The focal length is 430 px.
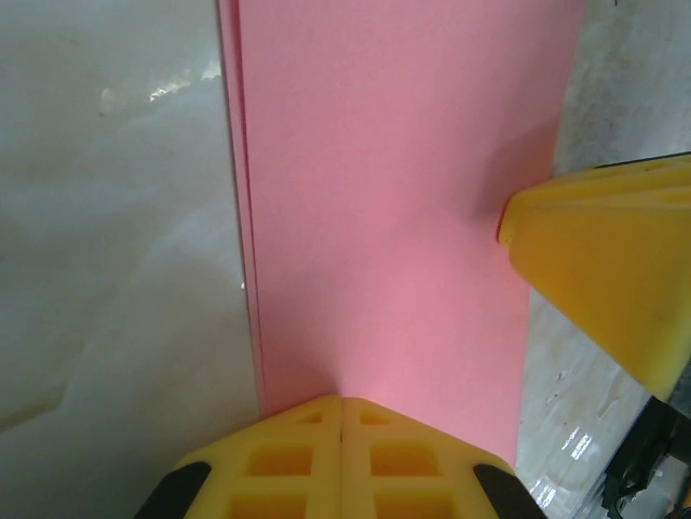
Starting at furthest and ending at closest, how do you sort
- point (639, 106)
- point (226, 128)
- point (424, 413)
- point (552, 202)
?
point (639, 106), point (424, 413), point (552, 202), point (226, 128)

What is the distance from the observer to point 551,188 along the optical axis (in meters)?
0.101

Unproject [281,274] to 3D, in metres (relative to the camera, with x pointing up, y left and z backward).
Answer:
(-0.002, 0.010, -0.073)

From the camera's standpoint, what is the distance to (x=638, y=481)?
1.051 feet

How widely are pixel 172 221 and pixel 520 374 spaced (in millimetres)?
138

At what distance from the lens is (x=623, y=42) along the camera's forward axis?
5.12 inches

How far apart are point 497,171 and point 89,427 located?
0.100 meters

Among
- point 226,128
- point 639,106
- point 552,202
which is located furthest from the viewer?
point 639,106

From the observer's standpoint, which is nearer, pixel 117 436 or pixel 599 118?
pixel 117 436

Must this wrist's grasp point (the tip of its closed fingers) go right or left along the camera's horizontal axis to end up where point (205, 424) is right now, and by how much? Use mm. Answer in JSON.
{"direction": "left", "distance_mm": 24}

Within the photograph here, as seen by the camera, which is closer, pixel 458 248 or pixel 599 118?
pixel 458 248

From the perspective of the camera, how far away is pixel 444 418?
126 mm

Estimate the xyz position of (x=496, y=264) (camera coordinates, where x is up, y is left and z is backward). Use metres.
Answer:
(0.000, -0.045, -0.120)

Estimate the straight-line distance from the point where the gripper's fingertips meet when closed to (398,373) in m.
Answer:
0.019

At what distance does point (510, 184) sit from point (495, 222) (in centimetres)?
1.1

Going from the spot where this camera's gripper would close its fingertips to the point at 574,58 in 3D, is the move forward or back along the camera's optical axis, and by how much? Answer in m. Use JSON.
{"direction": "forward", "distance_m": 0.021}

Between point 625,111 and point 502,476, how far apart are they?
0.141 m

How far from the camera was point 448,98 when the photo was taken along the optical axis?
0.087 m

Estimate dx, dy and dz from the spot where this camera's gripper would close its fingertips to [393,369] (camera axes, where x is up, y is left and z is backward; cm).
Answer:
(0.9, -1.2, -0.9)

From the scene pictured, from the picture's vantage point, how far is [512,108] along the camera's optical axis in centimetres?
10.2

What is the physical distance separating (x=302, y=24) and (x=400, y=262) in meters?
0.050

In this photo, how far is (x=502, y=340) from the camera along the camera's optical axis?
0.444 ft

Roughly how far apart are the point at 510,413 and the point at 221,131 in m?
0.146

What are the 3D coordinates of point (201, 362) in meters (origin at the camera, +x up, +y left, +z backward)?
(-0.016, 0.022, -0.069)

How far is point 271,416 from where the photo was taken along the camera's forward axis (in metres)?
0.082

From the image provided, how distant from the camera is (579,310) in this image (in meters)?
0.086
